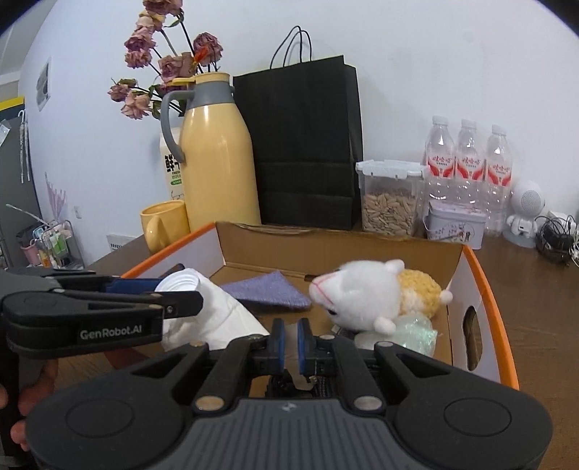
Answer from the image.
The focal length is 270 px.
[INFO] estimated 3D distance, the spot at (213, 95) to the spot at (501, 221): 0.581 m.
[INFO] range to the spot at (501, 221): 0.407 m.
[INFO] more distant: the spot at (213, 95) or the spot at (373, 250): The spot at (213, 95).
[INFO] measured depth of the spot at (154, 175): 0.821 m.
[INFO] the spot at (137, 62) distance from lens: 0.424 m.
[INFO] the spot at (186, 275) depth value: 0.227 m.
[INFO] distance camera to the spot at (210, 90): 0.373 m.
